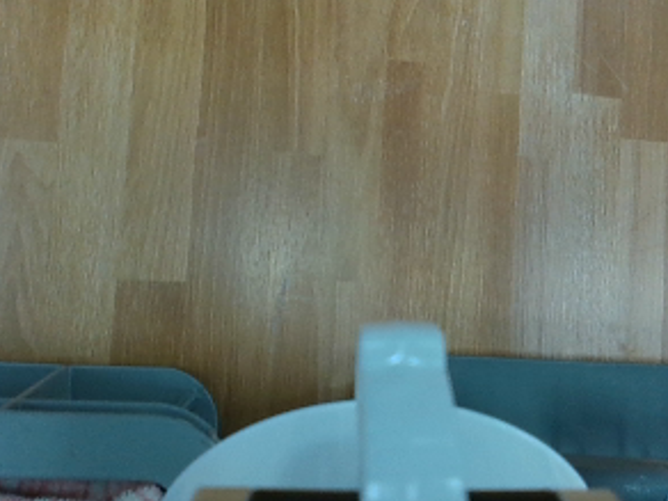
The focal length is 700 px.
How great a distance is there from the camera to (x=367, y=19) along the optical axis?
31.7cm

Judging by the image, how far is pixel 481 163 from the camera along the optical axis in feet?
1.067

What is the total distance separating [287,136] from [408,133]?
0.183 ft

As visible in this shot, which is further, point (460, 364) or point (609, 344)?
point (609, 344)

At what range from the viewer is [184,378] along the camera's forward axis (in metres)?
0.278

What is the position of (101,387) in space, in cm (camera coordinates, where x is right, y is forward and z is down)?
(-8.9, 27.1, 5.3)

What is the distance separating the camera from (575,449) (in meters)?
0.303

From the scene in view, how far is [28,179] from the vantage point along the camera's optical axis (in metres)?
0.283

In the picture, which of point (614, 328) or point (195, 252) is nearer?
point (195, 252)

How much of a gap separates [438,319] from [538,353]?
2.02 inches

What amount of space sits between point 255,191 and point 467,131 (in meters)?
0.103

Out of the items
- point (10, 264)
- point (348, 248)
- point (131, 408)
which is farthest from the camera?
point (348, 248)

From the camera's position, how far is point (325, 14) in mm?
313

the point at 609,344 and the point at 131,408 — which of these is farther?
the point at 609,344

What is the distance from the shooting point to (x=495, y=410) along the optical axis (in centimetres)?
29.7

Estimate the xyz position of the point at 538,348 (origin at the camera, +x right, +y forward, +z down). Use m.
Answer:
(0.095, 0.324, 0.046)

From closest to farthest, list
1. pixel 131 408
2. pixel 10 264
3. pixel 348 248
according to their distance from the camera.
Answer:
1. pixel 131 408
2. pixel 10 264
3. pixel 348 248

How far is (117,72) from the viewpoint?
0.293m

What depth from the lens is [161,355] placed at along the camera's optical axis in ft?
0.947

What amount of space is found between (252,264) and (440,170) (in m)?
0.096

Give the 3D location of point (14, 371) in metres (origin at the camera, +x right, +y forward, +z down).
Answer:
(-0.119, 0.265, 0.045)

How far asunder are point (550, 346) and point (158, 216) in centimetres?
18.6

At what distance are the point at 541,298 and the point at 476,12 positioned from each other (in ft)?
0.450
